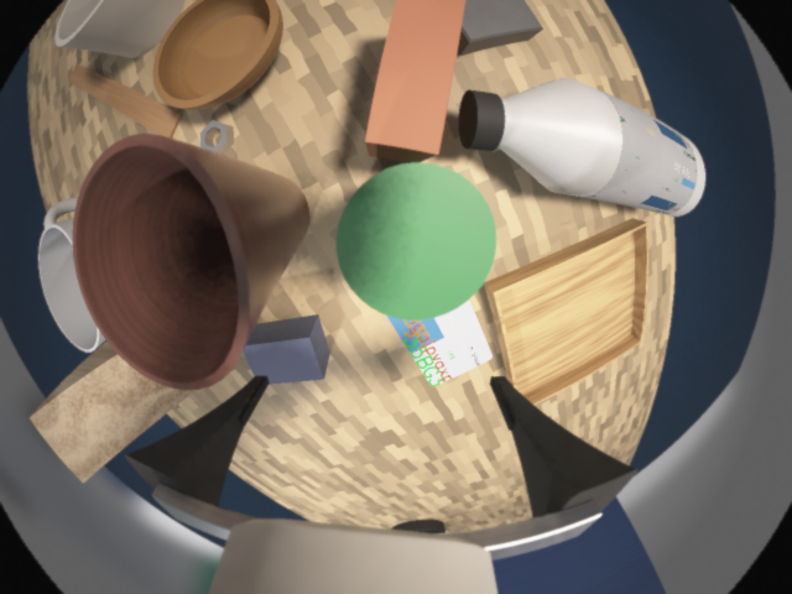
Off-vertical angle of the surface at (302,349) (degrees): 90
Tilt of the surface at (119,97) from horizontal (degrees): 0
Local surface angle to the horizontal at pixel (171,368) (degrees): 84
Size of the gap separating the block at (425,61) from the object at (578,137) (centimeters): 1.2
